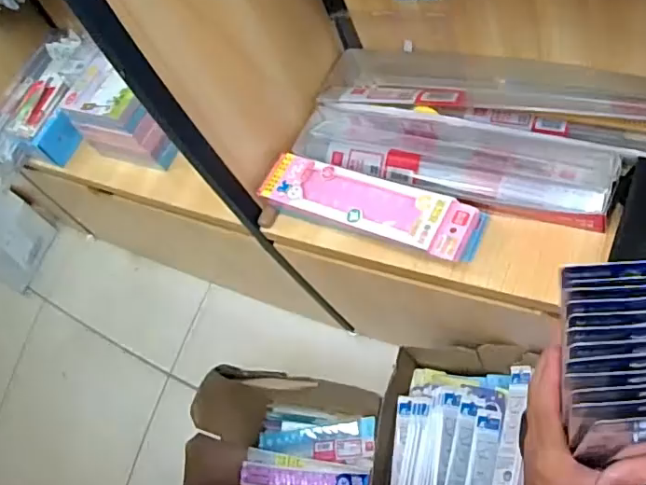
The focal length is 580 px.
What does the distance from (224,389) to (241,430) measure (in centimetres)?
11.2

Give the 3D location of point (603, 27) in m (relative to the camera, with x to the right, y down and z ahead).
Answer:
(0.318, -0.259, 0.587)

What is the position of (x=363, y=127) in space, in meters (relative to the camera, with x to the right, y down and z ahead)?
(0.052, -0.154, 0.770)

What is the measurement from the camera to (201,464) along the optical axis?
36.03 inches

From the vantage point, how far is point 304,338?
3.898ft

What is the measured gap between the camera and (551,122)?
2.178 ft

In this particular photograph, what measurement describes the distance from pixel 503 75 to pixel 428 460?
55.3 centimetres

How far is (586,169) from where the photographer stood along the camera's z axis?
613 millimetres

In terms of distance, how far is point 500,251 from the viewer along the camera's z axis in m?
0.634

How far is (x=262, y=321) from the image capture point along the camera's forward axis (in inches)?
48.01

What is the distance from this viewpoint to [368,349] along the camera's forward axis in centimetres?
114.1

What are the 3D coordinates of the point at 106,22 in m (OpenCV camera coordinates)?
(-0.233, -0.211, 0.527)

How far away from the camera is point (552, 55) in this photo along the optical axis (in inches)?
26.64

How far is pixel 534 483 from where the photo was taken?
348 millimetres
